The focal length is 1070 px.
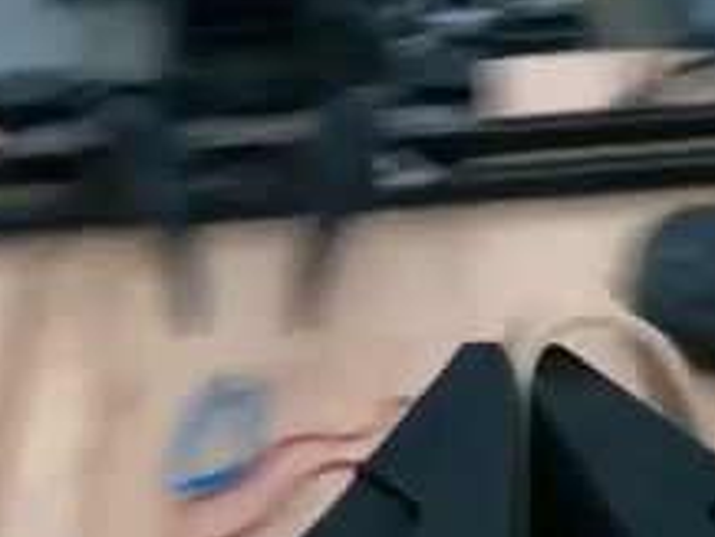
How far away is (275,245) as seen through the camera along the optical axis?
68.3 centimetres

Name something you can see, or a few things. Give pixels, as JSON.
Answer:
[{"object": "blue band", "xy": [222, 426]}]

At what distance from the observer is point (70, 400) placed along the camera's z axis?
23.30 inches

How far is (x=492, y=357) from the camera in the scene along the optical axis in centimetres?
10.4

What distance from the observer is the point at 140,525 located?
20.73 inches

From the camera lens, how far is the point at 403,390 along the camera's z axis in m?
0.583

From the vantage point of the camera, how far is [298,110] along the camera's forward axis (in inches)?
15.88

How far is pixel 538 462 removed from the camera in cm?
8.9

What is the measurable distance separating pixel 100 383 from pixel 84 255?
0.118m

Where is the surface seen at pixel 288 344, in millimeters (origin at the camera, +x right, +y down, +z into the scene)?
(-38, 42, 614)

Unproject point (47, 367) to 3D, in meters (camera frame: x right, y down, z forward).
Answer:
(-0.172, 0.054, 0.611)

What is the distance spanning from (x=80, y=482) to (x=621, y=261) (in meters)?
0.337

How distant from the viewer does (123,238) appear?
0.697 metres

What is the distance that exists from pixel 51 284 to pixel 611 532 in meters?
0.627
